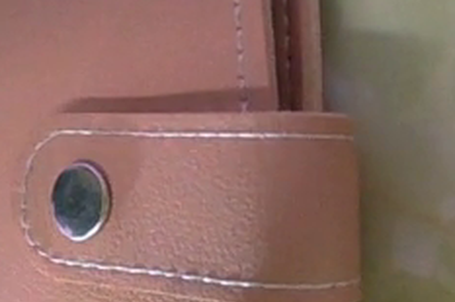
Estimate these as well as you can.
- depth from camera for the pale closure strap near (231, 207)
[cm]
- 8.5 centimetres
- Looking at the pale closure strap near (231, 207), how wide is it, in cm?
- 2.1 centimetres
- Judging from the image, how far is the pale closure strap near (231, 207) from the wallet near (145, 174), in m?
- 0.013 metres
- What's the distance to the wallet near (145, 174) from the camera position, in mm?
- 91 millimetres
